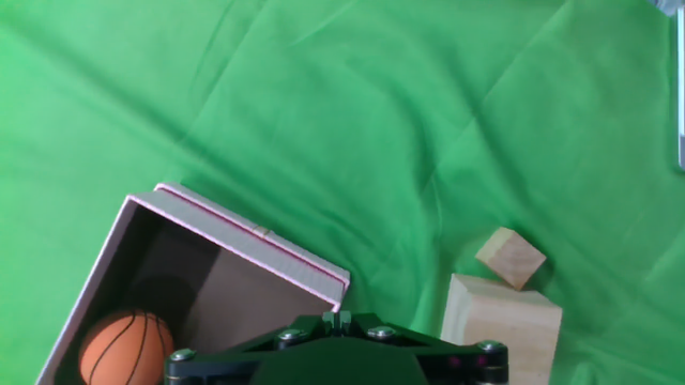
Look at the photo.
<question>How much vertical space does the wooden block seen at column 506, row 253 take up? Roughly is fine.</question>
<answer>0.03 metres</answer>
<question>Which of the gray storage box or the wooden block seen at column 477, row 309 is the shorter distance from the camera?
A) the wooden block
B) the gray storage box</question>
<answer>A)</answer>
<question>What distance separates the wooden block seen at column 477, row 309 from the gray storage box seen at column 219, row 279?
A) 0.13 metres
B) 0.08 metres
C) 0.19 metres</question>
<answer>C)</answer>
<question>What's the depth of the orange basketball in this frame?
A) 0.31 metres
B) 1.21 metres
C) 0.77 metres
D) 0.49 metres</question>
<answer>A)</answer>
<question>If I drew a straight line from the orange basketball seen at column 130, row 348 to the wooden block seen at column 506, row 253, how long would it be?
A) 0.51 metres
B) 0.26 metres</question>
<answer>B)</answer>
